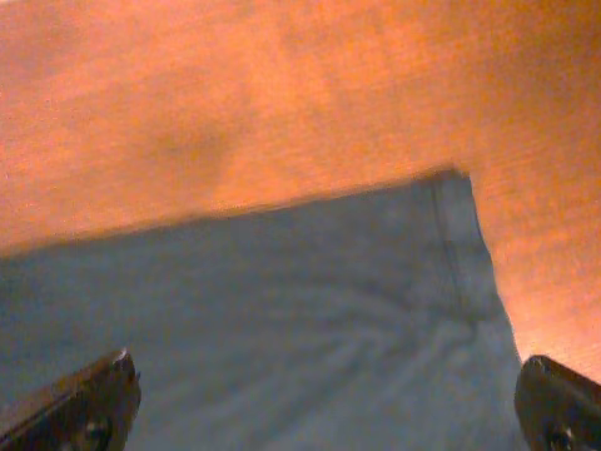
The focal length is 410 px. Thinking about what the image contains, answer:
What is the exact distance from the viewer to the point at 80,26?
0.30 metres

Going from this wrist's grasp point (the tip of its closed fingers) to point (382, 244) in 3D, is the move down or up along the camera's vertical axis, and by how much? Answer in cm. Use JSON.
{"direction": "up", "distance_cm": 2.2}

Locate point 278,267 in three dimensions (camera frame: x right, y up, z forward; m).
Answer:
(-0.014, -0.027, 0.266)

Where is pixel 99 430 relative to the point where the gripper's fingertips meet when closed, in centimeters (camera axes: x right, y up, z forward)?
(-4.6, -0.6, -1.1)

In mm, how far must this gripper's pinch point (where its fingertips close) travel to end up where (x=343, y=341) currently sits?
167

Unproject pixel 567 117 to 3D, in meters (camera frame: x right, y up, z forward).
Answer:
(0.186, 0.075, 0.269)

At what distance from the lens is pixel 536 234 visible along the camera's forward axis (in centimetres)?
25.9

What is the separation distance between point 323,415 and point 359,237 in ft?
0.37

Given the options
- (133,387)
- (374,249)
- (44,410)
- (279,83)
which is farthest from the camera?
(279,83)

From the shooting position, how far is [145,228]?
0.902ft

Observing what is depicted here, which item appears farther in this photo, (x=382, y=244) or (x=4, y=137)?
(x=4, y=137)

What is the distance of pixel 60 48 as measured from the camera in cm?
30.0

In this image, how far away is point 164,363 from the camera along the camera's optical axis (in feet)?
0.86

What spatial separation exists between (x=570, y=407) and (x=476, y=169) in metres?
0.22

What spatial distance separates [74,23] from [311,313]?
268 mm

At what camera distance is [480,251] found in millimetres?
259

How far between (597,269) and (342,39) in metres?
0.23

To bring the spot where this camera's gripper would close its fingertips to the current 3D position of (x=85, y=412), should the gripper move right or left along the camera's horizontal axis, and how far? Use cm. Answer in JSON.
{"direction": "left", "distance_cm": 4.6}

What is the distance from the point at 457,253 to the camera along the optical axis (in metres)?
0.26

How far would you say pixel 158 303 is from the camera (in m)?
0.27

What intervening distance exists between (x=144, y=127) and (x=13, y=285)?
0.13 meters

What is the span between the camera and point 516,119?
0.888 ft

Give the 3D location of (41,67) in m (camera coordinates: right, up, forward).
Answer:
(-0.183, 0.113, 0.298)

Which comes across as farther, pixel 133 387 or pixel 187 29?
pixel 187 29

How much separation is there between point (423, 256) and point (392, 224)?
29mm

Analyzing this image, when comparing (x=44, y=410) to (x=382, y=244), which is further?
(x=382, y=244)

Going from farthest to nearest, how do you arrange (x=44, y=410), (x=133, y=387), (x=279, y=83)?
1. (x=279, y=83)
2. (x=133, y=387)
3. (x=44, y=410)
